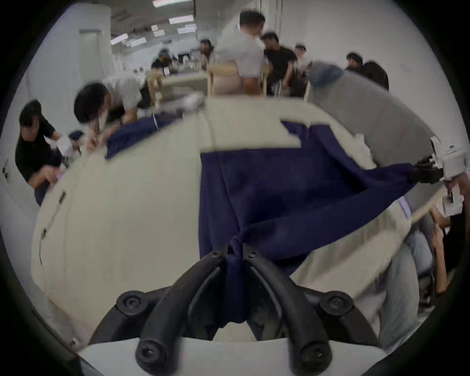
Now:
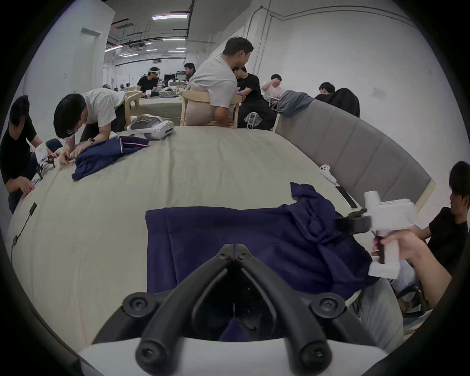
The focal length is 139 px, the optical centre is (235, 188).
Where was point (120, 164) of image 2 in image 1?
[157, 138]
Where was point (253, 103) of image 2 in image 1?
[279, 74]
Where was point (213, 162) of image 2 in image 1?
[254, 130]
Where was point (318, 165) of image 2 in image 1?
[352, 134]
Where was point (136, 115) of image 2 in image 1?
[160, 93]
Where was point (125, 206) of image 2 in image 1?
[171, 176]
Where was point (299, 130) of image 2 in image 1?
[332, 100]
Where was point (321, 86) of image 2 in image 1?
[349, 56]
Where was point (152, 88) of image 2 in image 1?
[169, 68]
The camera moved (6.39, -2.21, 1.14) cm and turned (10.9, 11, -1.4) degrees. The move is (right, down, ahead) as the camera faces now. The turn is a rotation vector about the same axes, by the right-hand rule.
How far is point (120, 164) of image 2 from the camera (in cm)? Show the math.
In image 1: (157, 138)
Lens distortion: too large to triangulate
Estimated depth ≈ 43.6 cm
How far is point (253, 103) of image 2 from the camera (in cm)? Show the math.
In image 1: (279, 74)
Lens distortion: too large to triangulate
Estimated depth ≈ 188.4 cm
